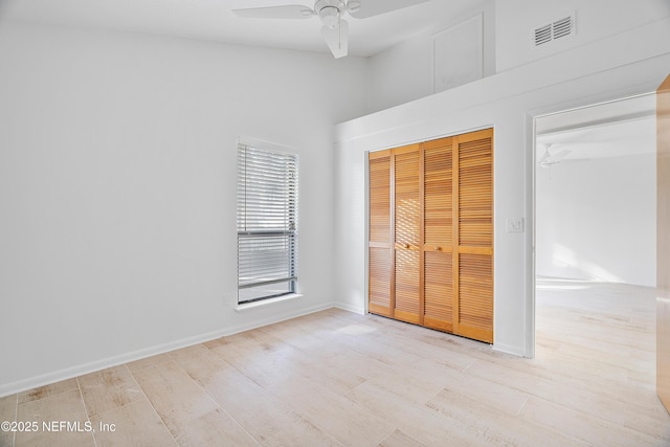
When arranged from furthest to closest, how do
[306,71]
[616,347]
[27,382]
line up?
1. [306,71]
2. [616,347]
3. [27,382]

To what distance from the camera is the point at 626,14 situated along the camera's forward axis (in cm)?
230

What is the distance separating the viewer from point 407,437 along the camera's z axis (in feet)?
5.93

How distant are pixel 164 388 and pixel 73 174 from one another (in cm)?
183

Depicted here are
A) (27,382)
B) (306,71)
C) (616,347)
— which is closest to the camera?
(27,382)

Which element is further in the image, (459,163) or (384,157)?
(384,157)

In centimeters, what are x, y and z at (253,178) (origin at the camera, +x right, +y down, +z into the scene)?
(-93, -52, 361)

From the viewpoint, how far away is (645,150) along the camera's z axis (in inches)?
227

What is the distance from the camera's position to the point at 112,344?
106 inches

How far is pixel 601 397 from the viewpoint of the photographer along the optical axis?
2166mm

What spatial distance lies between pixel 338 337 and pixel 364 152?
2.30 metres

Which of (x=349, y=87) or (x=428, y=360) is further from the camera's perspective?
(x=349, y=87)

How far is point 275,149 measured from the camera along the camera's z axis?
3.77 meters

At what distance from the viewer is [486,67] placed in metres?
3.55

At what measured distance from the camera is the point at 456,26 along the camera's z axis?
3.76 m

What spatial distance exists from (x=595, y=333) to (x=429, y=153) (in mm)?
2599

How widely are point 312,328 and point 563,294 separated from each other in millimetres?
4273

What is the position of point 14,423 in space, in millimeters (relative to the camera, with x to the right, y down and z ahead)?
(-1983, 1236, 1946)

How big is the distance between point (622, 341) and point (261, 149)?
4.26 meters

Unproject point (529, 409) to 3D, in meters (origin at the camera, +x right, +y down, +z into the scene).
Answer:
(1.26, 1.21, 2.04)

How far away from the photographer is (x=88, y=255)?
2.59 m

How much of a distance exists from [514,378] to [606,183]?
5822 mm

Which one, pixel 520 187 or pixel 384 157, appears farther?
pixel 384 157
